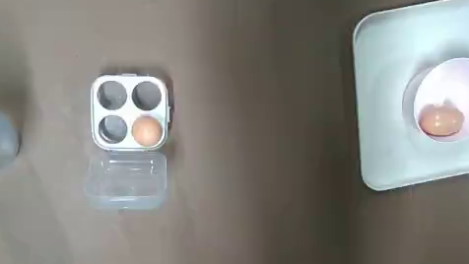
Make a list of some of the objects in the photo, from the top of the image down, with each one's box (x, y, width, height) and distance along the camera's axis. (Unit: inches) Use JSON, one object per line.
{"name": "white egg carton", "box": [91, 74, 79, 78], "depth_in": 21.1}
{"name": "brown egg", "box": [420, 104, 45, 33], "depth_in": 21.6}
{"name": "brown egg", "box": [132, 115, 31, 33], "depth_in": 20.5}

